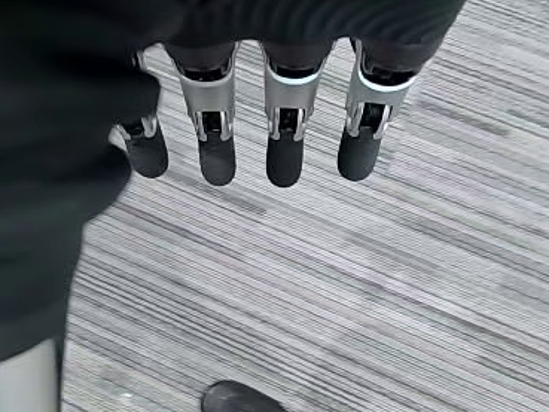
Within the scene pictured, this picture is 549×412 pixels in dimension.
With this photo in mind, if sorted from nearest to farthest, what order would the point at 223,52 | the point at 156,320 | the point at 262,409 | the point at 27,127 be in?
the point at 27,127 < the point at 223,52 < the point at 262,409 < the point at 156,320

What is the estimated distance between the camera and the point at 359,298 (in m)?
0.581

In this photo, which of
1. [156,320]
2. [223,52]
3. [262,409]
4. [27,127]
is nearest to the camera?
[27,127]

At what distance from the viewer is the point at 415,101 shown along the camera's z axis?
0.659m

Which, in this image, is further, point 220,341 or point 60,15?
point 220,341

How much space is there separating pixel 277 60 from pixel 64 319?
3.36 inches

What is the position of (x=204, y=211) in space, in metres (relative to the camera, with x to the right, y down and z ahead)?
(-0.094, 0.009, 0.620)

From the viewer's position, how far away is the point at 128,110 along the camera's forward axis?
67mm

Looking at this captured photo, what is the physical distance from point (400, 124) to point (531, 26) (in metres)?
0.227

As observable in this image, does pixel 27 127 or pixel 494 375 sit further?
pixel 494 375

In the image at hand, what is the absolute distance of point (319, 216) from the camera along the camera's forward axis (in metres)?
0.614

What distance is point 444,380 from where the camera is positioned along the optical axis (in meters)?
0.550

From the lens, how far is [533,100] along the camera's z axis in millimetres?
658

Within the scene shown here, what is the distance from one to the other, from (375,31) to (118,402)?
22.49 inches

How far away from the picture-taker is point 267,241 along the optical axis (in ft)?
1.986

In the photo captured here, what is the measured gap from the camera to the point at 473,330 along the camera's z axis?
1.860 feet

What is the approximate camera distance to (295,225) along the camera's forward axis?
0.611 metres

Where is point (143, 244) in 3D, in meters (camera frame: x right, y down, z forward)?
(-0.174, 0.051, 0.608)

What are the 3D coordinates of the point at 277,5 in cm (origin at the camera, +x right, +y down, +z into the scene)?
(0.0, -3.3, 8.5)

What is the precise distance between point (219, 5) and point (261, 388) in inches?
20.95

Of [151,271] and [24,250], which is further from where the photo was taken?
[151,271]

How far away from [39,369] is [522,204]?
25.58 inches

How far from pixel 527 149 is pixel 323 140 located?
261 millimetres
